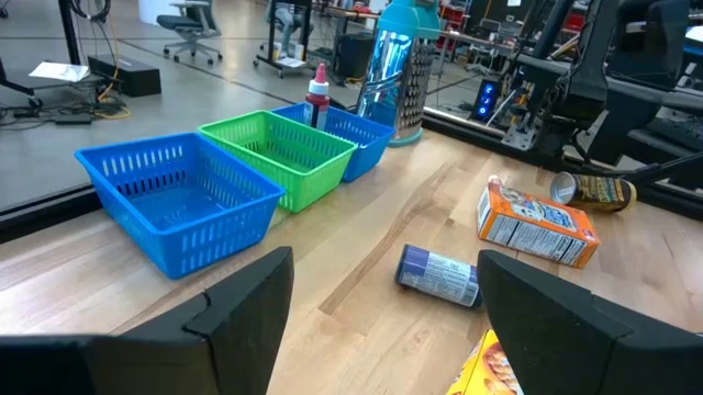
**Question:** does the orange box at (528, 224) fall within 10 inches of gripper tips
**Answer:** no

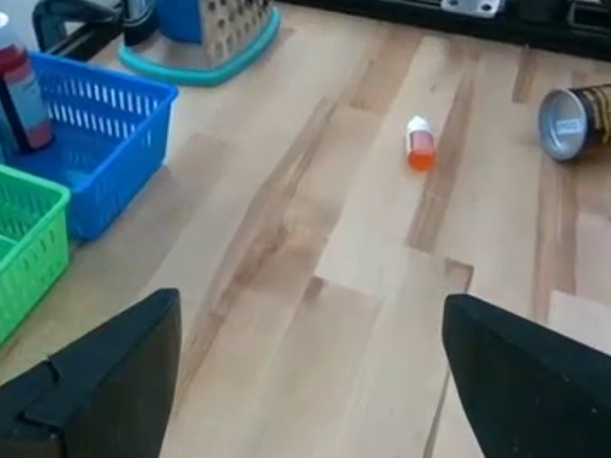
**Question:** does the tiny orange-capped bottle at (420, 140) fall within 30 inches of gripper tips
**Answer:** yes

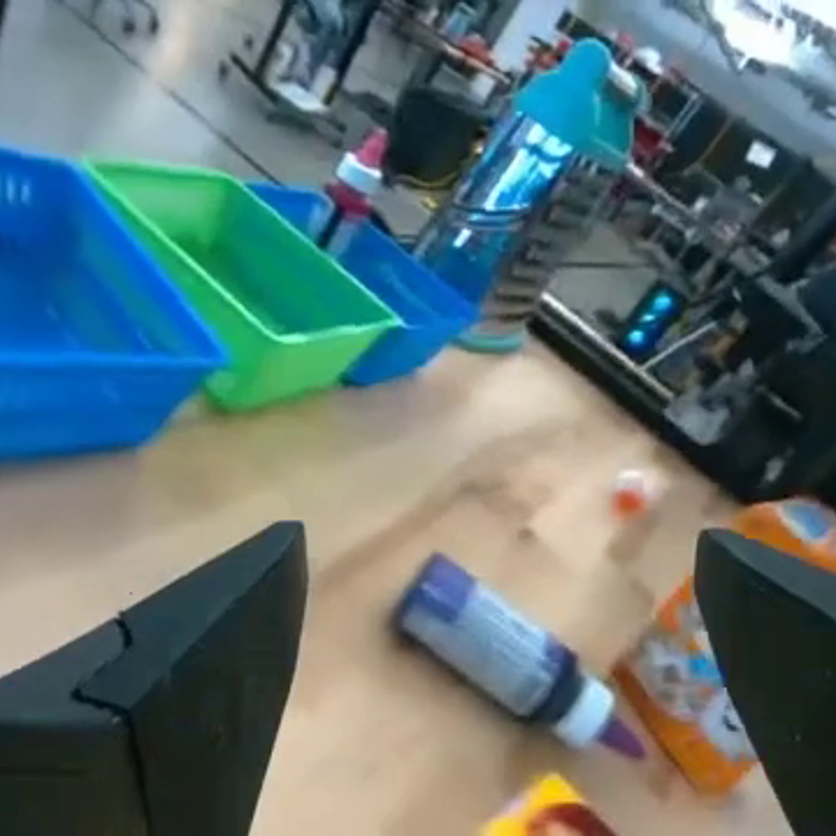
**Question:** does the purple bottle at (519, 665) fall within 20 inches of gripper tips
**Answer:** yes

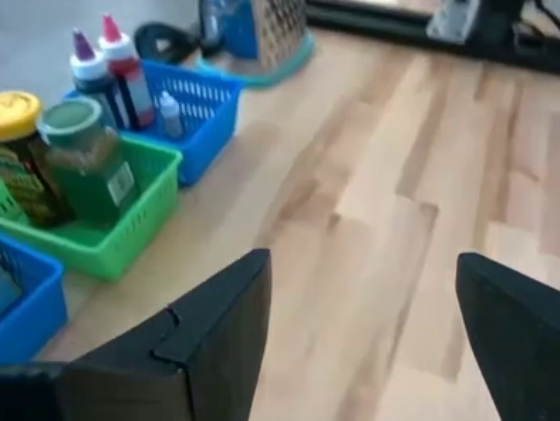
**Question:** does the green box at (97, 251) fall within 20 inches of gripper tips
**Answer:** yes

